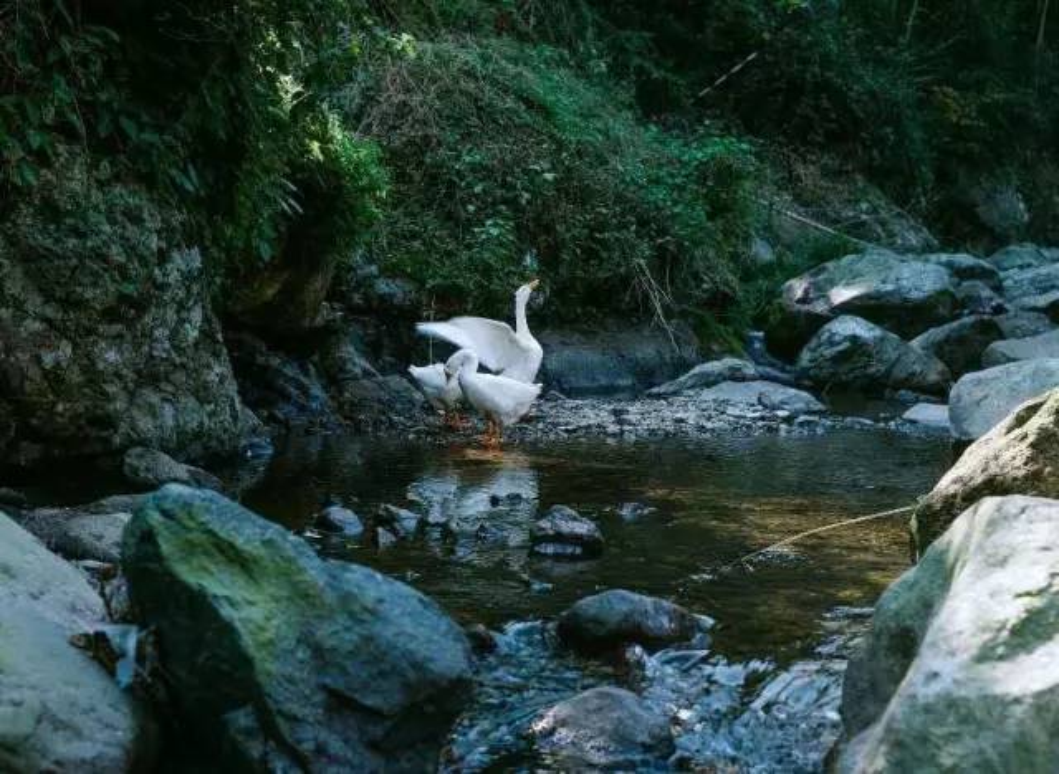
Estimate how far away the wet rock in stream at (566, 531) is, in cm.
591.8
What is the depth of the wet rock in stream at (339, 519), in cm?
618.0
